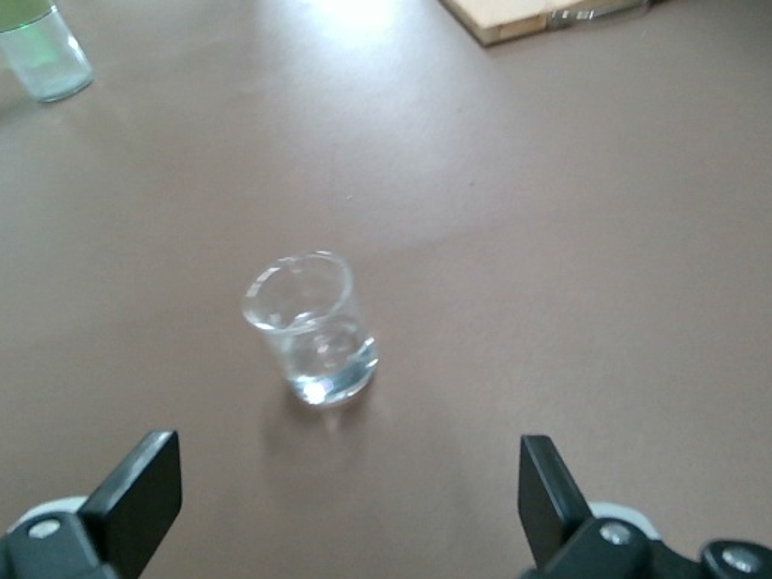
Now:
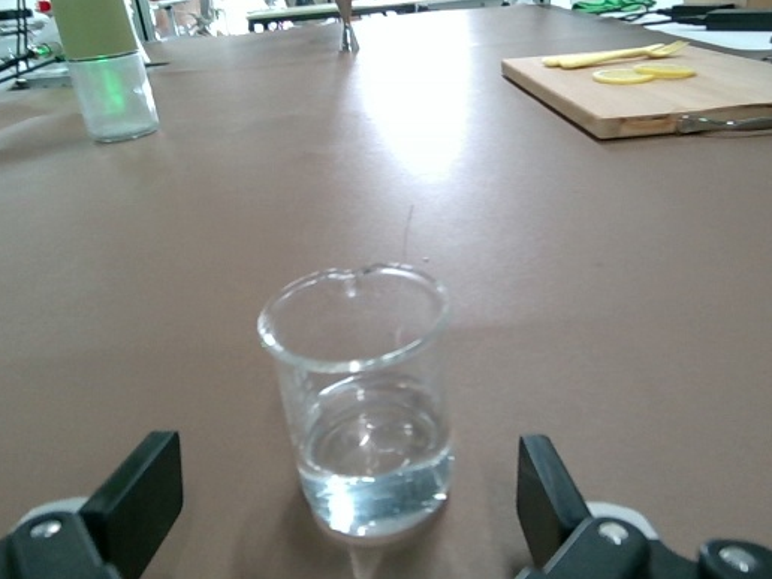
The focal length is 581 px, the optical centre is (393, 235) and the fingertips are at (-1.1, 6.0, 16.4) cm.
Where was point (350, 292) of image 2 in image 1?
[296, 269]
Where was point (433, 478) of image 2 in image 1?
[367, 357]
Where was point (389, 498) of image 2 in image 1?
[343, 377]
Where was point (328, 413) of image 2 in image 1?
[296, 340]
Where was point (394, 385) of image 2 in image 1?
[334, 316]
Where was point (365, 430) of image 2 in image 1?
[321, 343]
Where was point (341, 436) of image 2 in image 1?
[308, 352]
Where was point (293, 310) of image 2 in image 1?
[262, 287]
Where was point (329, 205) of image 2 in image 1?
[269, 152]
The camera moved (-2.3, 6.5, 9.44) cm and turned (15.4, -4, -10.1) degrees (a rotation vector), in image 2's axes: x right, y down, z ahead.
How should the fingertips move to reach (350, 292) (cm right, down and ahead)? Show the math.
Same point in image 1: (296, 269)
Lens distortion: small
Corrected for the turn = (296, 269) rotated by (-15.4, 4, 10.1) degrees = (315, 415)
Disparity in y = 415 - 292 = 123 px
Pixels from centre = 415 - 235 = 180 px
Depth = (focal length * move down - pixels from centre * move ahead) / disparity = (581 * 6.5 - 180 * 9.44) / 123 = (3776.5 - 1699.2) / 123 = 2077.3 / 123 = 16.9 cm
Right of the camera = (x - centre x) * depth / focal length = (350 - 393) * 16.9 / 581 = -1.3 cm
Down from the camera = (y - centre y) * depth / focal length = (292 - 235) * 16.9 / 581 = 1.7 cm
From the fingertips = (right, down, depth) - fingertips = (-1.3, 1.7, 16.9) - (-1.1, 6.0, 16.4) = (-0.2, -4.3, 0.5) cm
Between the fingers? no
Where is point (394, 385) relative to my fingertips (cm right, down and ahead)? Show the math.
Same point in image 1: (334, 316)
Lens distortion: small
Corrected for the turn = (334, 316) rotated by (-15.4, 4, 10.1) degrees = (343, 475)
Disparity in y = 475 - 385 = 90 px
Pixels from centre = 475 - 235 = 240 px
Depth = (focal length * move down - pixels from centre * move ahead) / disparity = (581 * 6.5 - 240 * 9.44) / 90 = (3776.5 - 2265.6) / 90 = 1510.9 / 90 = 16.8 cm
Right of the camera = (x - centre x) * depth / focal length = (394 - 393) * 16.8 / 581 = 0.0 cm
Down from the camera = (y - centre y) * depth / focal length = (385 - 235) * 16.8 / 581 = 4.3 cm
From the fingertips = (right, down, depth) - fingertips = (0.0, 4.3, 16.8) - (-1.1, 6.0, 16.4) = (1.1, -1.7, 0.4) cm
Between the fingers? maybe
